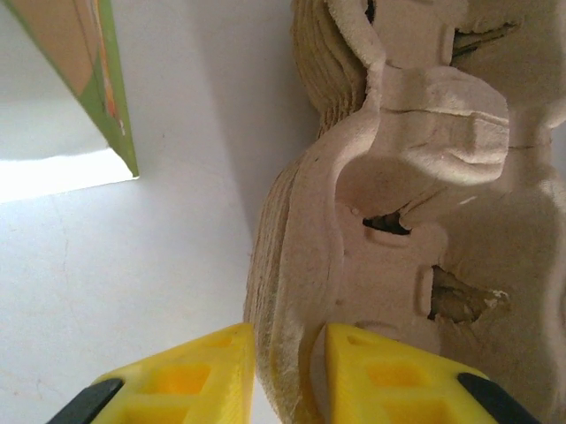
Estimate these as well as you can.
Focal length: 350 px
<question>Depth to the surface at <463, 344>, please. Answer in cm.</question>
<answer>Approximately 12.1 cm.</answer>
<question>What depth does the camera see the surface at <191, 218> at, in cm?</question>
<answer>Approximately 15.6 cm.</answer>
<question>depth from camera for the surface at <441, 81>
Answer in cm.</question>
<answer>Approximately 10.7 cm.</answer>
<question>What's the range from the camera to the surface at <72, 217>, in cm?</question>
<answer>Approximately 14.2 cm.</answer>
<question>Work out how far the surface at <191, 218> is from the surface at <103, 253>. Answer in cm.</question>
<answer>Approximately 3.9 cm.</answer>
